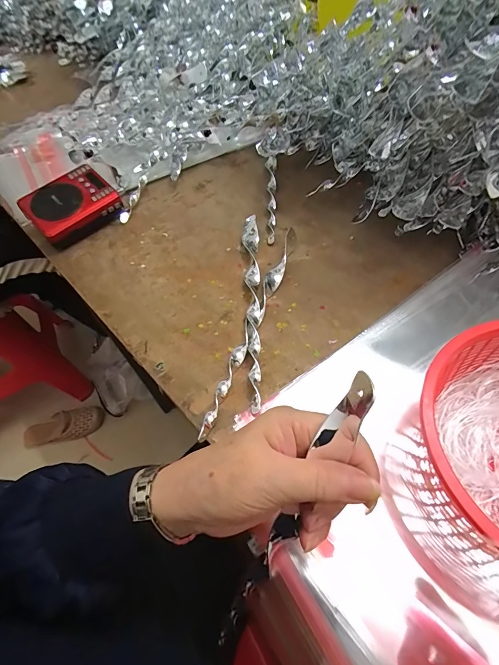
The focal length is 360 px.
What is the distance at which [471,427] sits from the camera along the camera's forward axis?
29.7 centimetres

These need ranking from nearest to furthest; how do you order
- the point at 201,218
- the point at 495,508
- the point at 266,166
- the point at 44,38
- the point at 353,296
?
the point at 495,508, the point at 353,296, the point at 201,218, the point at 266,166, the point at 44,38

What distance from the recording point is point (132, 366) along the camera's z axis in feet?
3.47

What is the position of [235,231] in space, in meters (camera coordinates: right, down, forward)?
(-0.020, -0.143, 0.505)

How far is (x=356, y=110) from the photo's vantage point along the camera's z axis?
468mm

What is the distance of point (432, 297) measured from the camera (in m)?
0.40

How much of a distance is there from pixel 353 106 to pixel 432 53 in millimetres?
145

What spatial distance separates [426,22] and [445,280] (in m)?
0.25

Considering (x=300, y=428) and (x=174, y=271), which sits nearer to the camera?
(x=300, y=428)

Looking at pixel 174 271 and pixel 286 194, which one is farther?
pixel 286 194

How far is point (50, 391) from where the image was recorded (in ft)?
4.00

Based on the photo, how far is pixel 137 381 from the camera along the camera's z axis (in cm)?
108.4

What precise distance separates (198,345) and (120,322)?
0.340ft

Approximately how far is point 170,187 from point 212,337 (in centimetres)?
31.0

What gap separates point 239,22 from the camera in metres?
0.64

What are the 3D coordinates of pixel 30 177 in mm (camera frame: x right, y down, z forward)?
(-408, -289, 664)

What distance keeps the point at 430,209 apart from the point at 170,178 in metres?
0.39

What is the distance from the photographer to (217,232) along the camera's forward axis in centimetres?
51.4

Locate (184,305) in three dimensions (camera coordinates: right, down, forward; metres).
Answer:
(-0.079, -0.033, 0.435)

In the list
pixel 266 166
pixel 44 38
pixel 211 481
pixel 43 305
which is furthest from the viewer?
pixel 43 305

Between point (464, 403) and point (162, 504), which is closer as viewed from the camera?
point (162, 504)

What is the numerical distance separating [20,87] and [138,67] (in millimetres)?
422

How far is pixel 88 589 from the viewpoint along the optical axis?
0.25 metres
